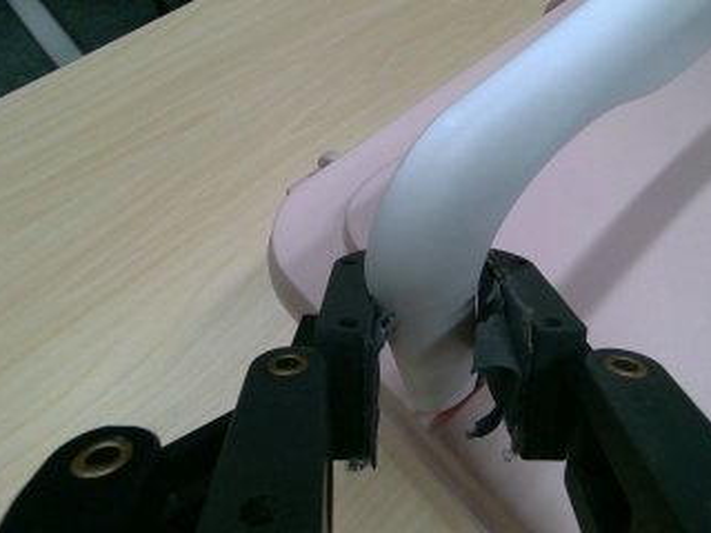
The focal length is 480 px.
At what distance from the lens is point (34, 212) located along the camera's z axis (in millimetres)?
330

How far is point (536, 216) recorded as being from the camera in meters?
0.17

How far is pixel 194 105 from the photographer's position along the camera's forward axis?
1.199 feet

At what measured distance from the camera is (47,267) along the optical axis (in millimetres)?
312

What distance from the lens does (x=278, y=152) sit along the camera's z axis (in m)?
0.34

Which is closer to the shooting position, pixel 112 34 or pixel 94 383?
pixel 94 383

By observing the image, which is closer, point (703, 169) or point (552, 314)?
point (552, 314)

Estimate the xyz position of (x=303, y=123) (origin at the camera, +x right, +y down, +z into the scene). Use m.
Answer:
(-0.037, -0.105, 0.355)

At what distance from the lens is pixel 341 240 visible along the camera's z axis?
6.59 inches

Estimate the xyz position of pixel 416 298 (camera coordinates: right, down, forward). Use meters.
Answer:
(0.011, 0.006, 0.085)

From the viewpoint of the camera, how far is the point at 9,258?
0.32m

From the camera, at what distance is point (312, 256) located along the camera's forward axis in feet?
0.54

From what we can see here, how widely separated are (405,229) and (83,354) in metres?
0.27

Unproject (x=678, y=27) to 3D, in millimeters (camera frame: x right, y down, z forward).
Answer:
(59, -43, 83)

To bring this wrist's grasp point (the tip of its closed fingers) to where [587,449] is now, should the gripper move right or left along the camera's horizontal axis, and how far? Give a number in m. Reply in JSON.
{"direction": "right", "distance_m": 0.017}

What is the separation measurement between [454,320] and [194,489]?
52 millimetres

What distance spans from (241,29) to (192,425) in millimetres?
311

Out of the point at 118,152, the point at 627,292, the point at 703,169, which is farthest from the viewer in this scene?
the point at 118,152

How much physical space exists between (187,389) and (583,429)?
244mm

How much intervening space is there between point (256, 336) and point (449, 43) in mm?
279

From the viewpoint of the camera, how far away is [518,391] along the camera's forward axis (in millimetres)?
77

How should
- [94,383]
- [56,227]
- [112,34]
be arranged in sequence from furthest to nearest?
[112,34], [56,227], [94,383]

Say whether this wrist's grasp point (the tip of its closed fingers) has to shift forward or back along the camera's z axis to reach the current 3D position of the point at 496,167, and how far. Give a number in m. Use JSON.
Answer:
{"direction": "back", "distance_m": 0.036}

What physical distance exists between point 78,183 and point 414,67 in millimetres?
257

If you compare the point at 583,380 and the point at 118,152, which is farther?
the point at 118,152

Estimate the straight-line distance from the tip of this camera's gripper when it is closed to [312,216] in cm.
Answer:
7.3

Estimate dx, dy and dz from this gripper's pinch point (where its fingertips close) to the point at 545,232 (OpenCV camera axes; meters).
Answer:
(0.051, -0.020, 0.056)
